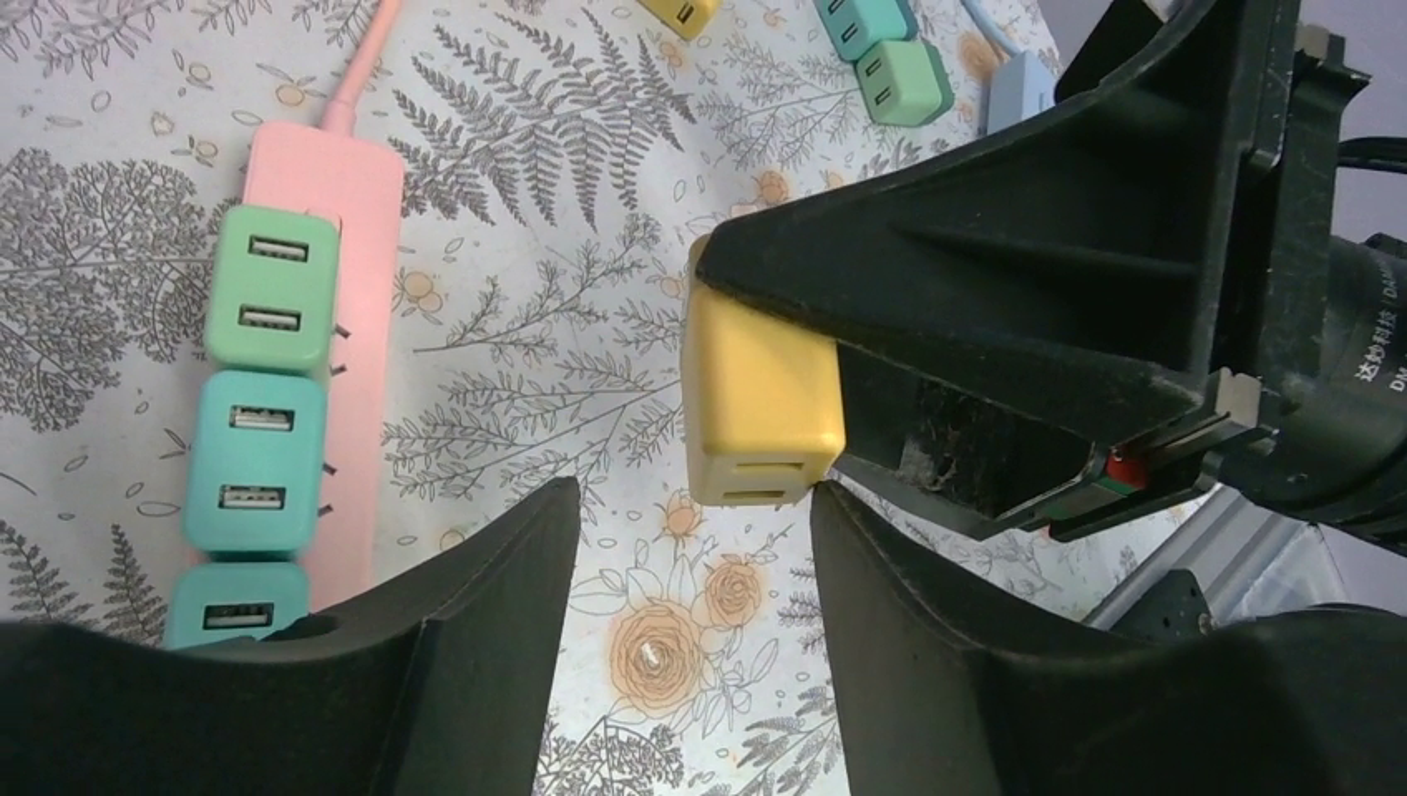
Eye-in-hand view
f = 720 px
1. When rendering a z-buffer whose values increase with distance from the camera, which has the smaller value, the yellow plug at [764, 415] or the pink power strip?
the yellow plug
2. Would the yellow plug at [764, 415] have to shift right in the image to move horizontally toward the pink power strip?
no
3. To get the pink power strip centred in the shot as soon as possible, should the camera turn right or left?
left
4. To push the yellow plug at [764, 415] away from the light blue plug at [261, 422], should I put my hand on the left or right side of the yellow plug at [764, 415], as seen from the camera?
left
